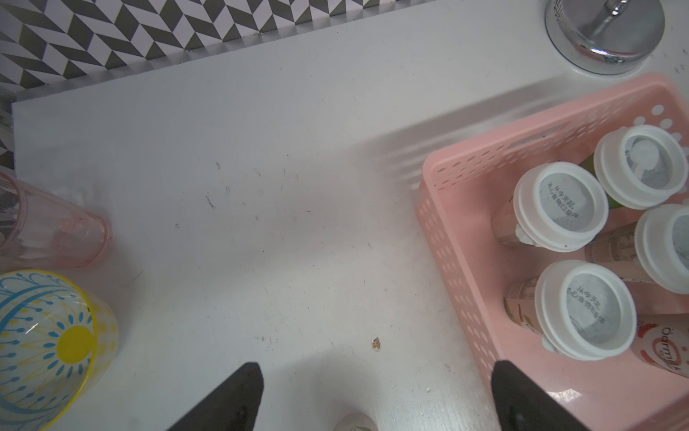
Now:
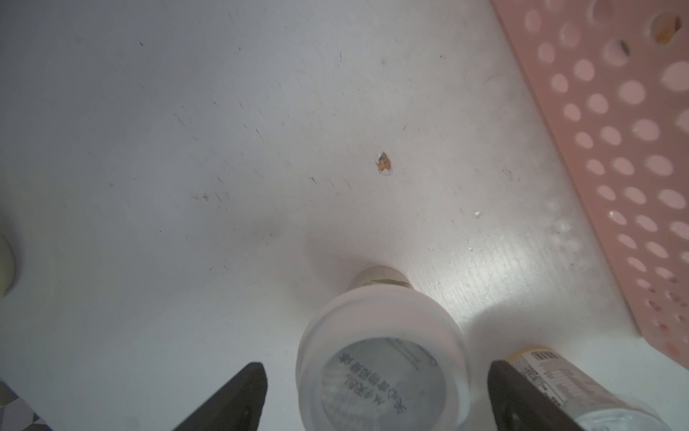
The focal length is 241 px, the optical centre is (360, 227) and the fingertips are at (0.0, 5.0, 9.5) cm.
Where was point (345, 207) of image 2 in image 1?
[347, 366]
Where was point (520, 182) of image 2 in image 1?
[455, 374]
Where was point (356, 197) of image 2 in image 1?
[355, 361]
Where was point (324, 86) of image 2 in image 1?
[352, 293]
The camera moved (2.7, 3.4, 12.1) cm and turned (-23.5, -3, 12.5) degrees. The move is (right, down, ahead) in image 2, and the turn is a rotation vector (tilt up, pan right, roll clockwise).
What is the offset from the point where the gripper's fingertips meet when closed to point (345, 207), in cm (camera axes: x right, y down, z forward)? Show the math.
Match in image 1: (347, 366)
Lens distortion: small, but non-square pixels can throw off triangulation
Depth ≈ 15.3 cm
Right of the camera = (x - centre x) × depth / focal length = (345 - 360) × 15.3 / 241 = -1.0 cm
Down from the camera = (y - centre y) × depth / focal length = (207 - 227) × 15.3 / 241 = -1.3 cm
From the fingertips = (right, down, depth) - fingertips = (-1.0, -1.3, 15.3) - (0.0, 5.0, 9.5) = (-1.0, -6.3, 5.8) cm
If I closed now, would that point be between the fingertips? no
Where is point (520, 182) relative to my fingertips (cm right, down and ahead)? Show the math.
Match in image 1: (455, 374)
Lens distortion: small, but non-square pixels can throw off triangulation
Depth ≈ 14.7 cm
Right of the camera ≈ 9.7 cm
Down from the camera ≈ -2.6 cm
From the fingertips = (right, down, depth) - fingertips = (9.7, -2.6, 14.7) - (0.0, 5.0, 9.5) = (9.7, -7.6, 5.2) cm
If I closed now, would that point be between the fingertips? no
